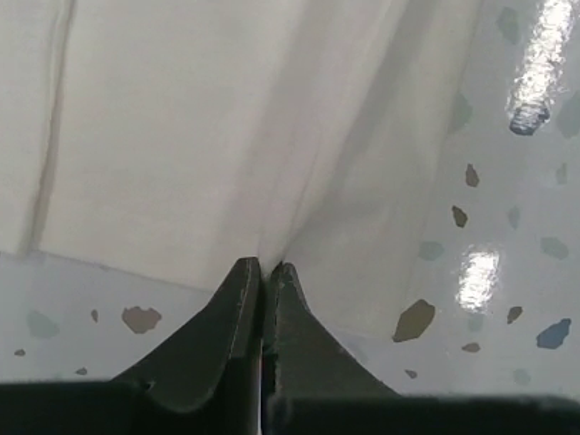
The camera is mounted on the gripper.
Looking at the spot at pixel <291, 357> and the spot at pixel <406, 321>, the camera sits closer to the spot at pixel <291, 357>.
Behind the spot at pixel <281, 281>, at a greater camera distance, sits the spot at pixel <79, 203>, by 11 cm.
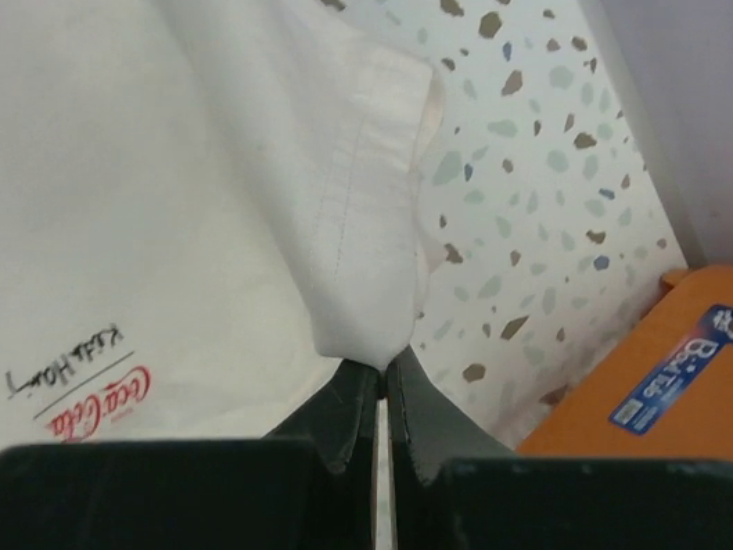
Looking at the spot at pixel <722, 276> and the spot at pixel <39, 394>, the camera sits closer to the spot at pixel <39, 394>.
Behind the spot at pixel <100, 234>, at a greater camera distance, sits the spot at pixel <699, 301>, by 9 cm.
